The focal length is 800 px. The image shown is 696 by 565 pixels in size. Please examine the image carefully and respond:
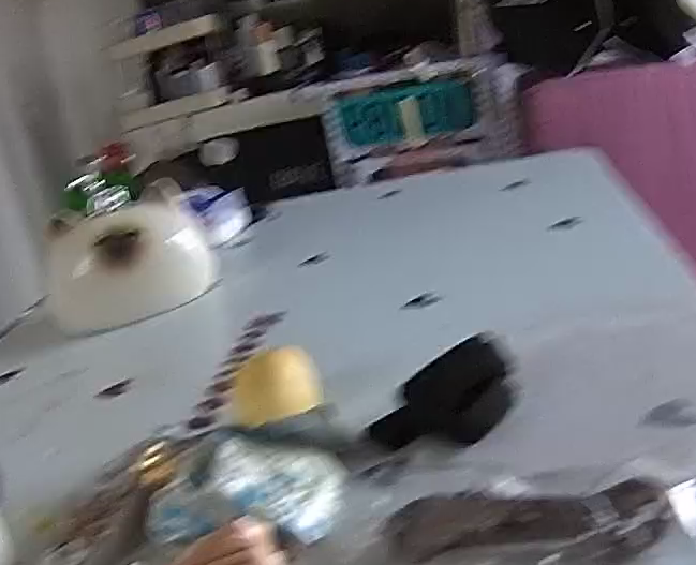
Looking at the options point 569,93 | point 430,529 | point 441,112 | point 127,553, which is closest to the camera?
point 430,529

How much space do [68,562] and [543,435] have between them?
254 millimetres

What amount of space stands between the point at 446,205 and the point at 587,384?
514 millimetres

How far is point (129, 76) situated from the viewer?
2275 mm

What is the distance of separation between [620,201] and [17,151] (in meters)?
2.052

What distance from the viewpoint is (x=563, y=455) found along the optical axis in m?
0.378

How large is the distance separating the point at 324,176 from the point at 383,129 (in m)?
0.221

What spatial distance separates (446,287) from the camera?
66.0 centimetres

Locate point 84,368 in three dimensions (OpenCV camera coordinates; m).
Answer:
(-0.233, 0.070, 0.675)

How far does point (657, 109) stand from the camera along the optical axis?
1739mm

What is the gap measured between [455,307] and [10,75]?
85.73 inches

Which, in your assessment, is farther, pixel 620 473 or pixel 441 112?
pixel 441 112

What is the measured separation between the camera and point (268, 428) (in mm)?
401

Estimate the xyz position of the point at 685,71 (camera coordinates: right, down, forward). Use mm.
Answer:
(770, -515, 1710)

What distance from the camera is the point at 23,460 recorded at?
52.3 cm

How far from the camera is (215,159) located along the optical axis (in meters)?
2.191

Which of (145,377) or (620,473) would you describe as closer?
(620,473)

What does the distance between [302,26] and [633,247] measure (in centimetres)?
170.4

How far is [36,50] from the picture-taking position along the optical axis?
8.173 ft

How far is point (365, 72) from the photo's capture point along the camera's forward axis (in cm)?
206.8

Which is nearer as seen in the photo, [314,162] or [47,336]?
[47,336]

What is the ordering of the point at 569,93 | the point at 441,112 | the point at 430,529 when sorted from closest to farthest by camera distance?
the point at 430,529 → the point at 569,93 → the point at 441,112

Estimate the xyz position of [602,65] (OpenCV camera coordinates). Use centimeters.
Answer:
(60.5, -54.5, 184.5)
